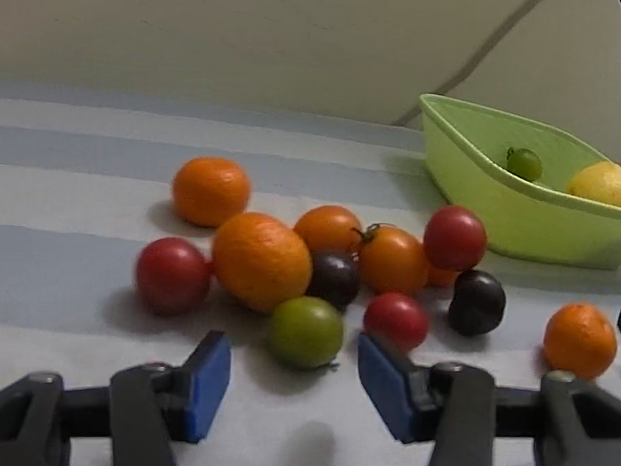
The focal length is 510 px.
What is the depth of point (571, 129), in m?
0.573
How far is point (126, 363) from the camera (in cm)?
17.3
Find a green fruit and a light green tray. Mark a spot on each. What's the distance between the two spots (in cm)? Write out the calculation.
Green fruit: pixel (307, 327), depth ≈ 17.9 cm
Light green tray: pixel (536, 221), depth ≈ 28.1 cm
Offset in the image plane ≈ 14.1 cm
Depth offset = 28.1 − 17.9 = 10.2 cm
Total distance = √(offset in the image plane² + depth offset²) = √(14.1² + 10.2²) = 17.4 cm
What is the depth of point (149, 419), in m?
0.081
